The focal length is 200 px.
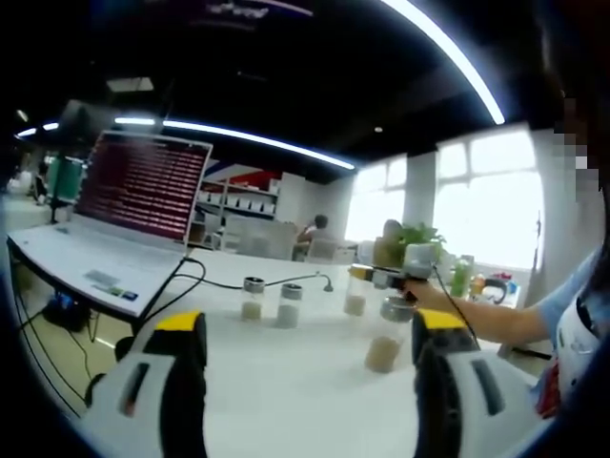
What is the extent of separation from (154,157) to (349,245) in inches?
146.08

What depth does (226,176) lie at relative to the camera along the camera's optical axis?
4.96 metres

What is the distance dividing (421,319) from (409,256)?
32.3cm

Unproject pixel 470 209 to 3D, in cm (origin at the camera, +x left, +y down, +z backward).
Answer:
(-208.7, -21.9, -197.9)

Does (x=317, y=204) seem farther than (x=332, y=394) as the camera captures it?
Yes

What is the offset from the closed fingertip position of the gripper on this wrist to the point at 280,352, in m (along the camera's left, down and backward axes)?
(0.049, 0.164, -0.162)

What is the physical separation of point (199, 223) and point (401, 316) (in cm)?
519.5

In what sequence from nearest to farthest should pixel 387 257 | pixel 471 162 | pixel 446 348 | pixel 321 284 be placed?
pixel 446 348
pixel 321 284
pixel 387 257
pixel 471 162

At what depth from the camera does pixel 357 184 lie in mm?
4586

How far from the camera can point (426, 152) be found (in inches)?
108.03

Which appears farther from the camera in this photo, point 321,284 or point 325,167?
point 325,167

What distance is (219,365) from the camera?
210 millimetres

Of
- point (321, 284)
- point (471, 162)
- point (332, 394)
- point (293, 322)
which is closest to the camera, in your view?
point (332, 394)

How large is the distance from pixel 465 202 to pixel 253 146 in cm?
484.2

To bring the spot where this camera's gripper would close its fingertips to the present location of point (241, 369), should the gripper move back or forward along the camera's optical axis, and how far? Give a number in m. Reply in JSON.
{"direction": "forward", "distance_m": 0.092}

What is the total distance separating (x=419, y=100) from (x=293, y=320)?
270.8 centimetres

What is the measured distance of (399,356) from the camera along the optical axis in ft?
0.97

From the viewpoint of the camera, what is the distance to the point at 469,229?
77.09 inches

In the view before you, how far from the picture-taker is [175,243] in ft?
1.07

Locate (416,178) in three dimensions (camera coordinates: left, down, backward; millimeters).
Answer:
(-1781, -793, -2935)

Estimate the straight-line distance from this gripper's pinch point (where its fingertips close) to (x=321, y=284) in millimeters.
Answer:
722

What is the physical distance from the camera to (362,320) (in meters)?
0.48

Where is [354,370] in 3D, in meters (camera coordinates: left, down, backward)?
(-0.070, 0.232, -0.253)

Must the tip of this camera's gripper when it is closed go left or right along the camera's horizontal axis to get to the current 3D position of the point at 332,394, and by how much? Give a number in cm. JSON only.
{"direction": "right", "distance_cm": 3.1}

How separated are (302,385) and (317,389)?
0.02 metres

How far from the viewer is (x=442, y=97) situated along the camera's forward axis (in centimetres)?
162.5
